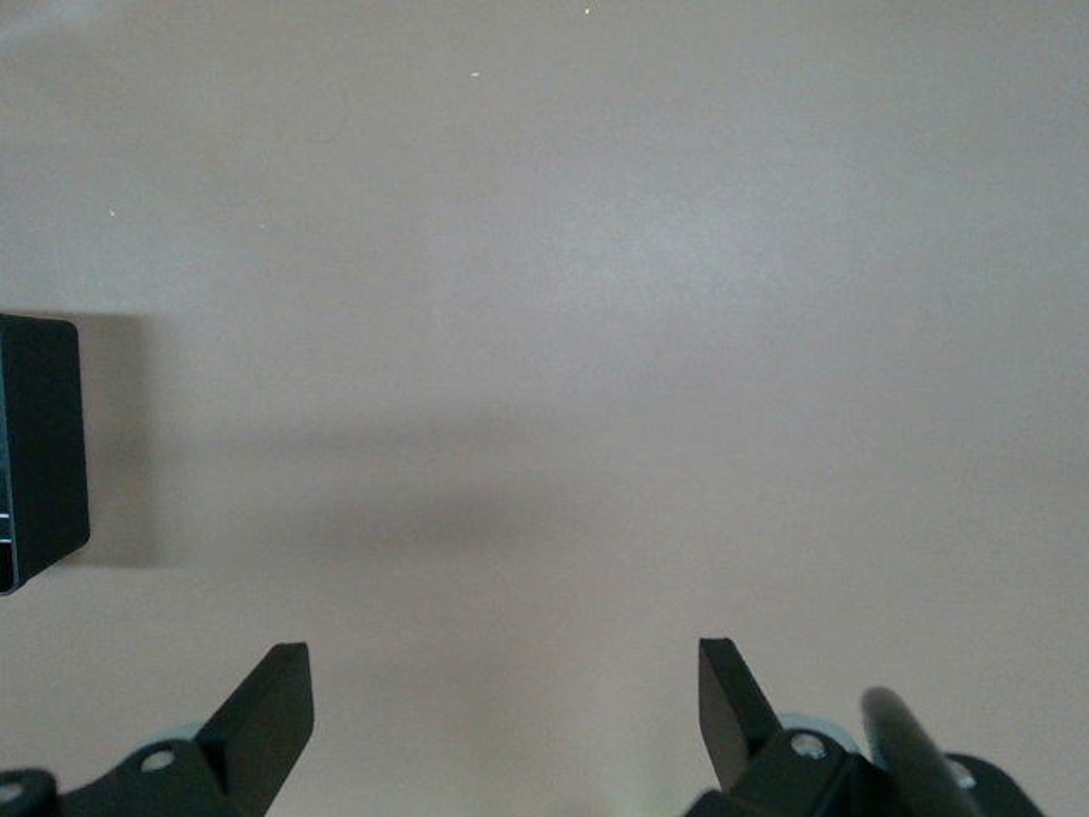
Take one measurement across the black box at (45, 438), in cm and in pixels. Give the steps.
True span ≈ 22.1 cm
Edges: (45, 320), (45, 567)
Span in the image = 567 − 320 = 247 px
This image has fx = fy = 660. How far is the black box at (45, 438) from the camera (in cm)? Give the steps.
Distance = focal length × true span / span in the image = 660 × 22.1 / 247 = 59.1 cm
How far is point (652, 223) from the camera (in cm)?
61.1
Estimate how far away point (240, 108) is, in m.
0.602
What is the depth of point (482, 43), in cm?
59.1
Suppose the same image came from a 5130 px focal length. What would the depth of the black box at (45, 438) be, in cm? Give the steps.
Distance = focal length × true span / span in the image = 5130 × 22.1 / 247 = 459.0 cm
